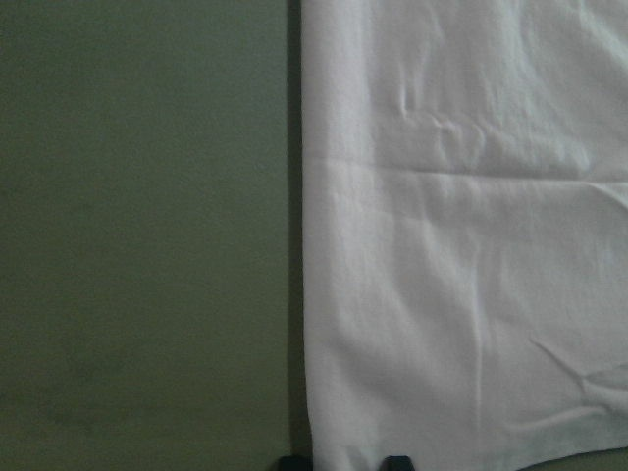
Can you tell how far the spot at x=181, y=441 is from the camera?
Somewhere near 5.5 inches.
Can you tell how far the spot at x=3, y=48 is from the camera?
Somewhere near 5.2 inches.
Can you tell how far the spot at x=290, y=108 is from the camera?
Somewhere near 6.0 inches.
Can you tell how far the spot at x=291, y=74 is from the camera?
Somewhere near 6.1 inches.
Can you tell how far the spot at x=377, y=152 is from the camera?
Somewhere near 6.3 inches.
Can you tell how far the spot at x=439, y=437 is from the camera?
Somewhere near 6.2 inches.
